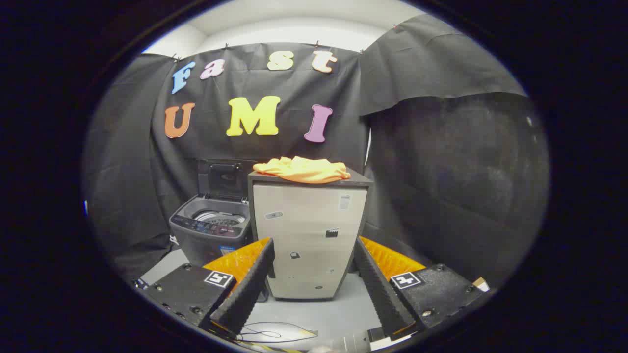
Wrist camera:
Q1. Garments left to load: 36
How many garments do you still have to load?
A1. 36 garments

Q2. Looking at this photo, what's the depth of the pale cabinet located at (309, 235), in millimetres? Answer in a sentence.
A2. It's roughly 485 millimeters from the lens.

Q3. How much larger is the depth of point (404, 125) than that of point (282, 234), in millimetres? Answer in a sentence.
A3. That's about 171 millimeters.

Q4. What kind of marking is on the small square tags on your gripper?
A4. A black-and-white fiducial pattern

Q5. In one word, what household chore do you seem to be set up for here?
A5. Laundry

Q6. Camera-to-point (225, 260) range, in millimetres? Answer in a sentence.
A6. That's 88 millimeters.

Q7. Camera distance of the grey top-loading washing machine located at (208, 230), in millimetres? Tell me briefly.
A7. 425 millimeters, roughly.

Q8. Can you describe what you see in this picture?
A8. Two gripper fingers reach toward a pale cabinet with an orange cloth on top, beside an open grey washing machine, in a space hung with black fabric and colourful letters.

